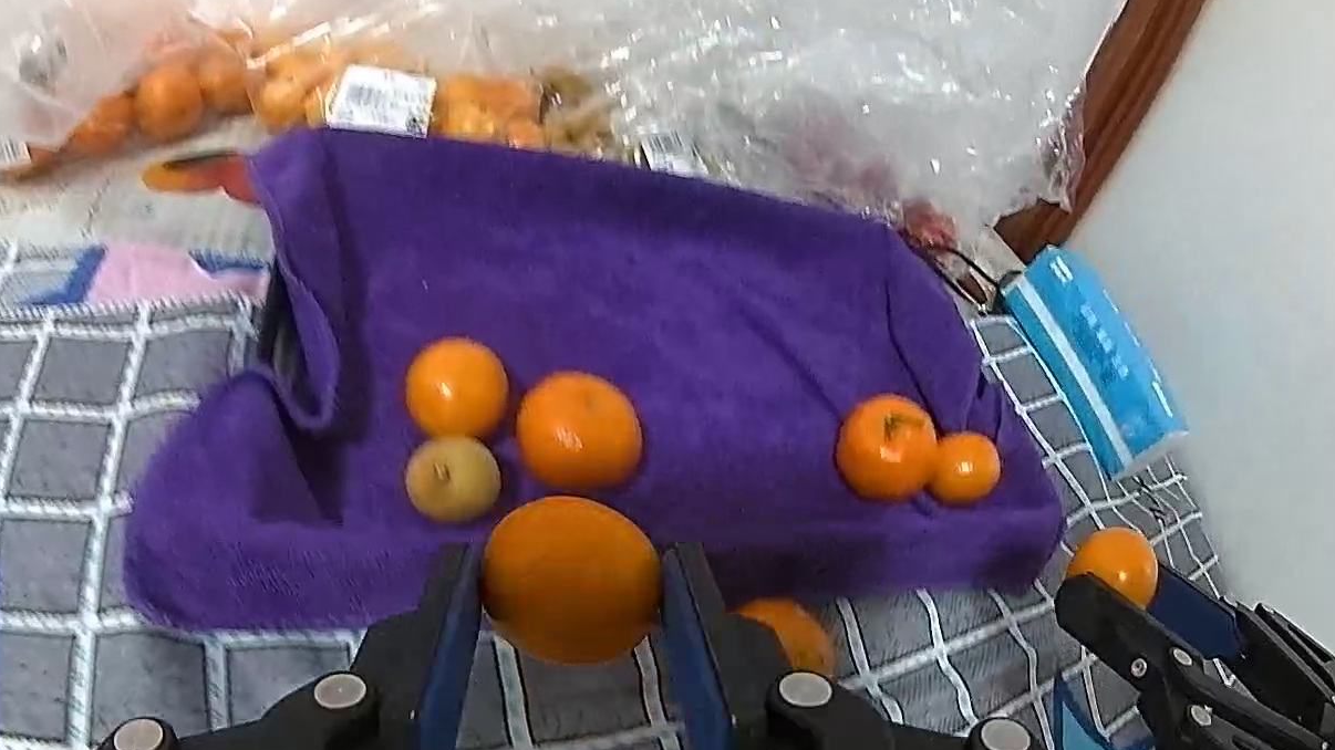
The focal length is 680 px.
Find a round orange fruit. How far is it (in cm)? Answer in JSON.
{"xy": [570, 572], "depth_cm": 11.0}
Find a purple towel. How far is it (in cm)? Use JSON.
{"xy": [743, 318], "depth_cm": 31.8}
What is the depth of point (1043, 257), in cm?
37.5
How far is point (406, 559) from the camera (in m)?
0.16
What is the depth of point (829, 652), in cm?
18.5
